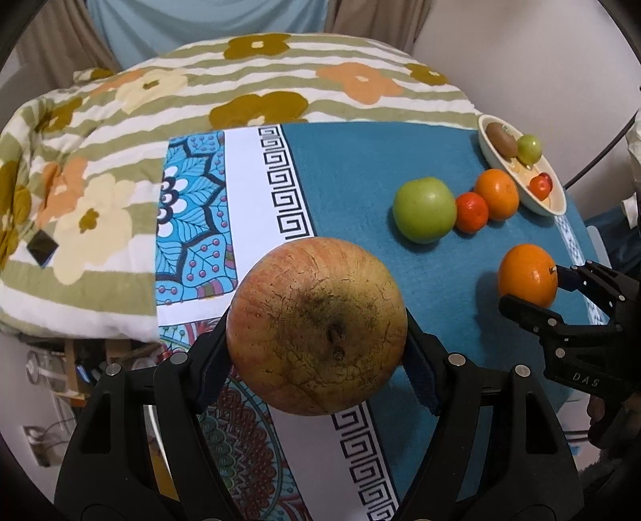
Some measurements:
foreground pick, the russet apple at <317, 324> vs the surface at <187, 132> - the russet apple at <317, 324>
the surface at <309, 196> depth estimate - 208 mm
the surface at <275, 391> z-depth - 67 mm
